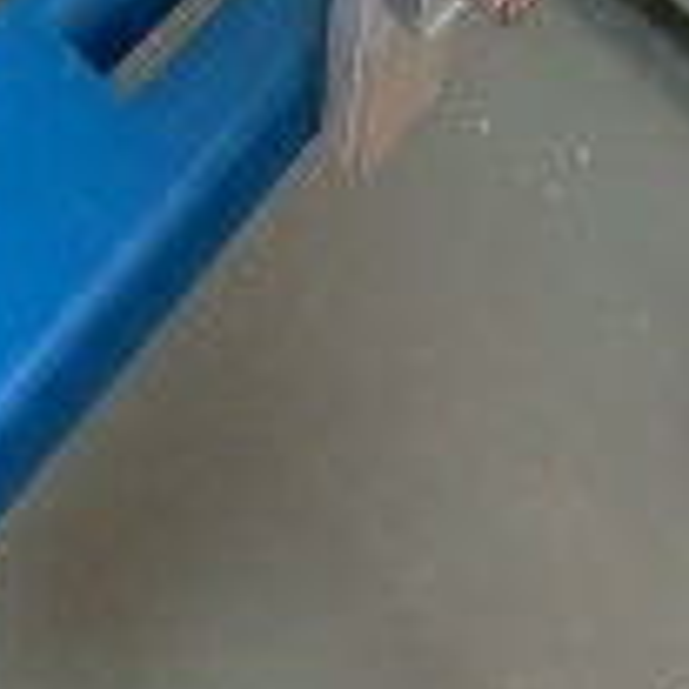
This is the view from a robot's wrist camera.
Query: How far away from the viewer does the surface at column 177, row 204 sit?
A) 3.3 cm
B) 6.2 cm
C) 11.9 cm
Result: C) 11.9 cm
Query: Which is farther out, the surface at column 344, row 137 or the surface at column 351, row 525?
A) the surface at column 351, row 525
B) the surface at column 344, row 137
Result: A) the surface at column 351, row 525
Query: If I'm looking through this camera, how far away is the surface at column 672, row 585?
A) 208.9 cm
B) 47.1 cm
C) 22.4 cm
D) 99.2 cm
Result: C) 22.4 cm
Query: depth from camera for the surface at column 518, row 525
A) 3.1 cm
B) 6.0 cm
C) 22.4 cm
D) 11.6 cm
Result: C) 22.4 cm
